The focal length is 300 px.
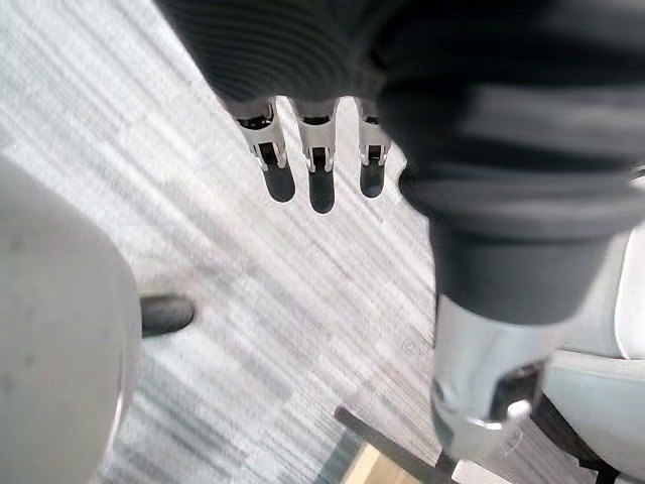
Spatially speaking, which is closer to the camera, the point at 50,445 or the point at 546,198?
the point at 546,198

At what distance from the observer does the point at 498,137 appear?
0.165 feet

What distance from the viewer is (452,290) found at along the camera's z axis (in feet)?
0.24

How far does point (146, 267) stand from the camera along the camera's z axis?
49.6 centimetres

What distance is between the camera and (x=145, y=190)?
50.7 cm

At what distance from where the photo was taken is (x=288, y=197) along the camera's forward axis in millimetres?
169

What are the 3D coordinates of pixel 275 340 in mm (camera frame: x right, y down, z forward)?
(-107, 172, 578)

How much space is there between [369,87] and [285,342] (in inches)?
22.26

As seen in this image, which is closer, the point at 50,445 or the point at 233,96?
the point at 233,96

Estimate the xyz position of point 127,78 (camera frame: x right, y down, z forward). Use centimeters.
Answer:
(-34.6, -29.1, 51.2)

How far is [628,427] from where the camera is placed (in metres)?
0.55

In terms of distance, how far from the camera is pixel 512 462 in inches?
31.34

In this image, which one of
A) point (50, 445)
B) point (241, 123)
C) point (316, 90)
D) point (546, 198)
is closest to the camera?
point (546, 198)

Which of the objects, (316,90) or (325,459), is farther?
(325,459)

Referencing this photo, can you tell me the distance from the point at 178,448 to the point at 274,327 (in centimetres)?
24.0

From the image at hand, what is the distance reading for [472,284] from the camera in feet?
0.22

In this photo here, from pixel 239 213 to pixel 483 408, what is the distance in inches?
21.62

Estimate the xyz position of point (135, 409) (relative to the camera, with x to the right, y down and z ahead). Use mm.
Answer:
(-305, 248, 469)

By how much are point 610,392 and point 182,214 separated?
0.81m

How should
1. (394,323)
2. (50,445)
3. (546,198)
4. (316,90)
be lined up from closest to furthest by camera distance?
(546,198) → (316,90) → (50,445) → (394,323)

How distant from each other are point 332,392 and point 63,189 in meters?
0.58

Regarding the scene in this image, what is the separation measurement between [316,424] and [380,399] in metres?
0.15

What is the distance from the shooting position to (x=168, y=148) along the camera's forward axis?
0.53 meters
